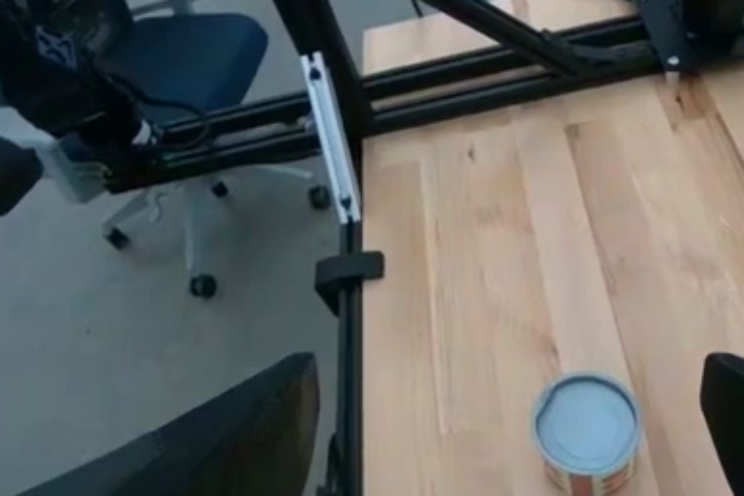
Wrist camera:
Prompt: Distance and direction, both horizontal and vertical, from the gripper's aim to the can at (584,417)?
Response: 6.4 centimeters to the right / 16.1 centimeters down

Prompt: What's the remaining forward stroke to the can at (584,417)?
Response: 22.6 centimeters

